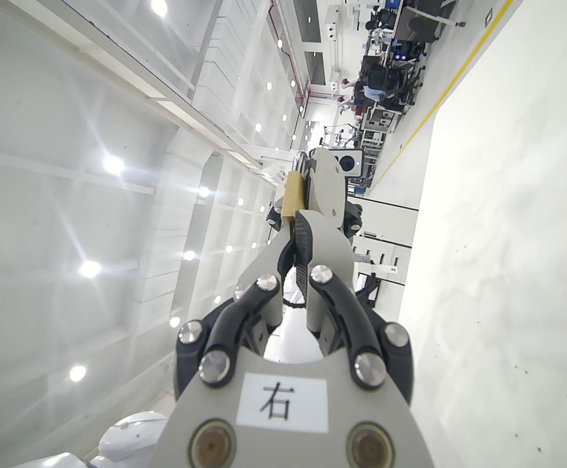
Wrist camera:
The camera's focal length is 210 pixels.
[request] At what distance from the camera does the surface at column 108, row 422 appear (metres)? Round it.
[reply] About 3.5 m
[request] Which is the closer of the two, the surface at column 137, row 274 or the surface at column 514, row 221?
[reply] The surface at column 514, row 221
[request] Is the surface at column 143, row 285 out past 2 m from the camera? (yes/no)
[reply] Yes
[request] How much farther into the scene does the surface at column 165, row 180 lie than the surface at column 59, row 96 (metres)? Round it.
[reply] About 1.6 m
